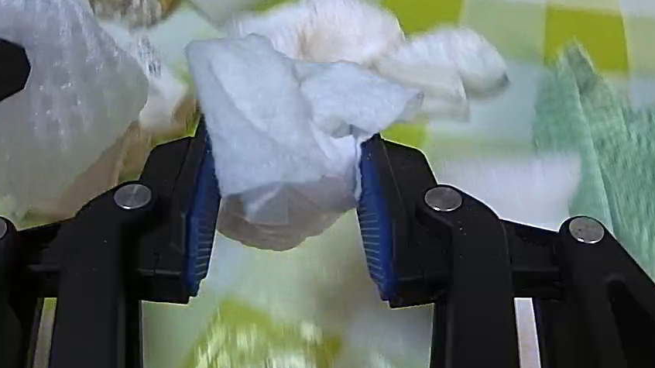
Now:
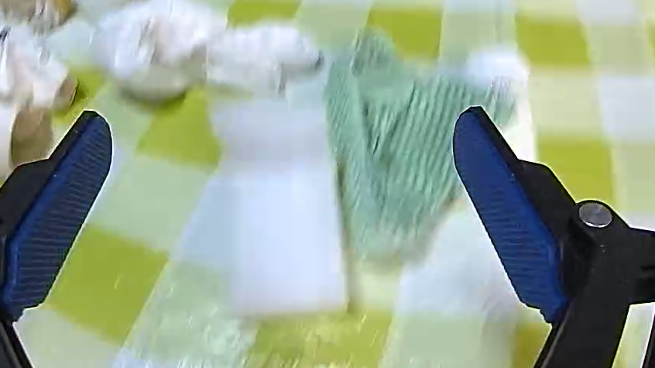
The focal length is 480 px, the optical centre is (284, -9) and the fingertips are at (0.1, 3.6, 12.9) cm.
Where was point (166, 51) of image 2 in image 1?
[329, 64]
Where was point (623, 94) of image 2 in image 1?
out of view
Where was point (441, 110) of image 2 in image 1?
out of view
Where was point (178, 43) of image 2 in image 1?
[345, 55]
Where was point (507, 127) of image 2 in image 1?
out of view
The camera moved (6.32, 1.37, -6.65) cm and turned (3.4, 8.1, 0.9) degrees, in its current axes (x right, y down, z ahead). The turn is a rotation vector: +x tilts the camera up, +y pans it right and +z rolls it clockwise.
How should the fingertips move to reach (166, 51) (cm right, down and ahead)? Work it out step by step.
In image 1: (329, 64)
Lens distortion: small
With the camera's turn undone = (329, 64) rotated by (-3.4, -8.1, -0.9) degrees = (262, 93)
Disparity in x = 262 - 166 = 96 px
Pixels from centre = 262 - 284 = -22 px
Depth = (focal length · move right - pixels from centre · move ahead) / disparity = (480 · 6.32 - (-22) · (-6.65)) / 96 = (3033.6 - 146.3) / 96 = 2887.3 / 96 = 30.1 cm
Right of the camera ≈ -7.6 cm
Down from the camera ≈ 3.8 cm
Offset = (right, down, depth) - fingertips = (-7.6, 3.8, 30.1) - (0.1, 3.6, 12.9) = (-7.7, 0.2, 17.2) cm
Is that point where the fingertips would close? no
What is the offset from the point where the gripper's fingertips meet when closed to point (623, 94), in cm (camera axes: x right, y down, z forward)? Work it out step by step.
In image 1: out of view, so can't triangulate
Depth ≈ 25.0 cm
Right of the camera ≈ 22.2 cm
Down from the camera ≈ 6.7 cm
Offset = (right, down, depth) - fingertips = (22.2, 6.7, 25.0) - (0.1, 3.6, 12.9) = (22.1, 3.1, 12.1) cm
Is that point where the fingertips would close? no
